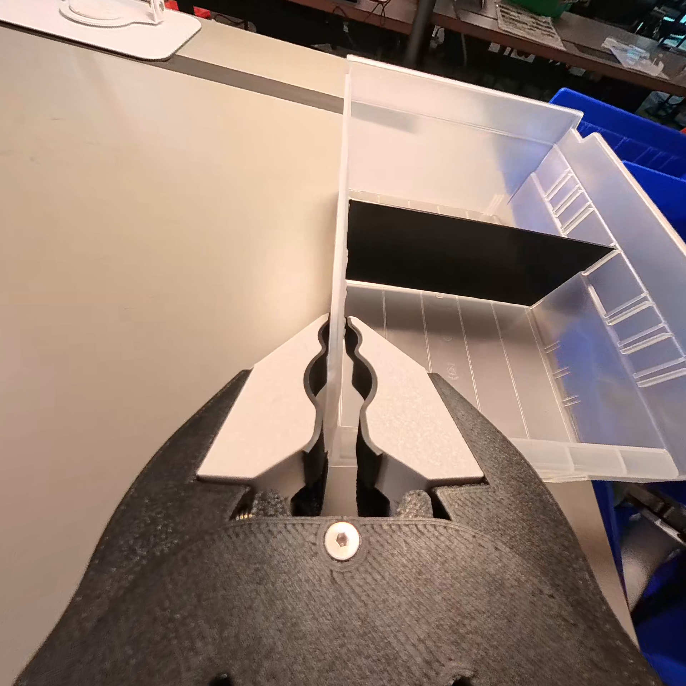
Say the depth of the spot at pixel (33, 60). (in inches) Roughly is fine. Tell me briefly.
The z-distance from the camera to the spot at pixel (33, 60) is 13 inches.
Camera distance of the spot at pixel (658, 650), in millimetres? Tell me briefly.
Along the camera's viewing axis, the spot at pixel (658, 650) is 224 millimetres out.
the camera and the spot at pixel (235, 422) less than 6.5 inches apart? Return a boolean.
true
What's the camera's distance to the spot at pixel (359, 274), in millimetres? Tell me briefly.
The spot at pixel (359, 274) appears at a camera distance of 239 millimetres.
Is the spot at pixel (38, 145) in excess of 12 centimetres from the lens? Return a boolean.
true
